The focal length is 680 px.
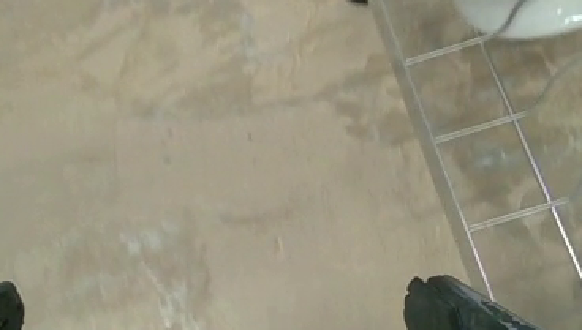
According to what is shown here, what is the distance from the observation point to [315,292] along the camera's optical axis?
0.983 feet

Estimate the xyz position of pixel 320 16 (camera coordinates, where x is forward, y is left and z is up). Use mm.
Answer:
(358, -15, 78)

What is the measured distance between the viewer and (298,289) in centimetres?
30.1

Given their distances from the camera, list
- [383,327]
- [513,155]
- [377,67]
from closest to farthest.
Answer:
[383,327] < [513,155] < [377,67]

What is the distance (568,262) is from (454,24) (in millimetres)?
130

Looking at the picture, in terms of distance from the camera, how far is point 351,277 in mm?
300

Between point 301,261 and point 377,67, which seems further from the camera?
point 377,67

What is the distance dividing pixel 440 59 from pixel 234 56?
0.104 meters

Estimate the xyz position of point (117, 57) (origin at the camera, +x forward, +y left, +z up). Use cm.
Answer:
(36.6, 9.4, 5.8)

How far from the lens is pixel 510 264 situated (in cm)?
29.4

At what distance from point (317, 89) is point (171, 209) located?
9.3cm

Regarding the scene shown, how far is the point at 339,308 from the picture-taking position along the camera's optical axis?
0.296 m

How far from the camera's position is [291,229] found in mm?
313

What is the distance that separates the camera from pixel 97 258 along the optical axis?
1.051 ft

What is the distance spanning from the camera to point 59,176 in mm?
342

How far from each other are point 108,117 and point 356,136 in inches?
5.10

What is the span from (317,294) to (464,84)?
12.4 centimetres

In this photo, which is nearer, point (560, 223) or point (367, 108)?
point (560, 223)

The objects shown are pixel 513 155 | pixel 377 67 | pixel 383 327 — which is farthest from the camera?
pixel 377 67

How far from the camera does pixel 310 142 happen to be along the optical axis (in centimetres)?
32.9

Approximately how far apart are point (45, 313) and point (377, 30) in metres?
0.214

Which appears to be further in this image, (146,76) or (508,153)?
(146,76)

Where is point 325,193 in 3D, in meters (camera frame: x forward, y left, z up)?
(0.318, -0.015, -0.013)
